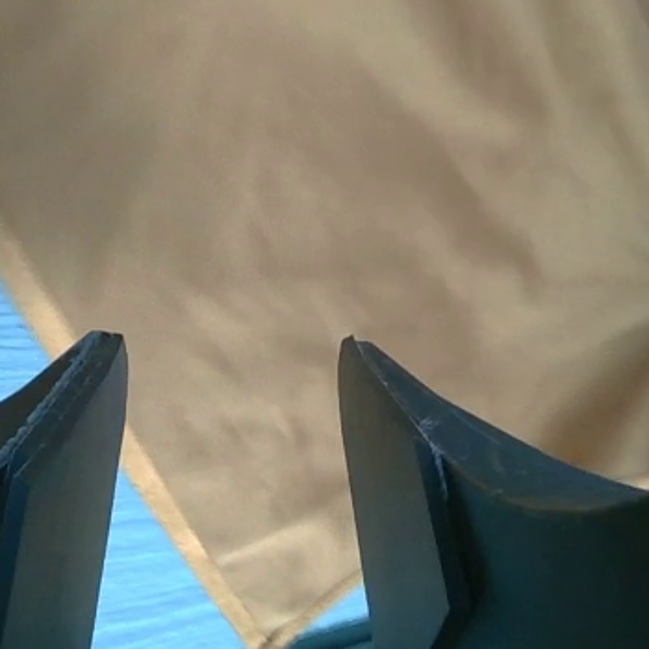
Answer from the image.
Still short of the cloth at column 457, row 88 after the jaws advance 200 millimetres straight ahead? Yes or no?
no
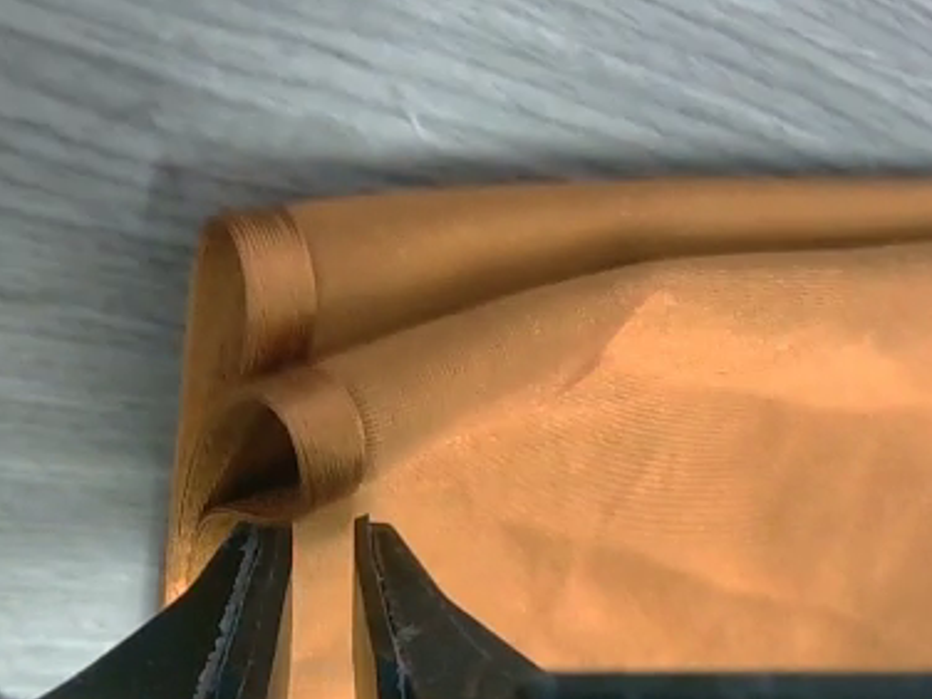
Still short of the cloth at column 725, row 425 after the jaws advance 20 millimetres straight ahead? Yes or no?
yes
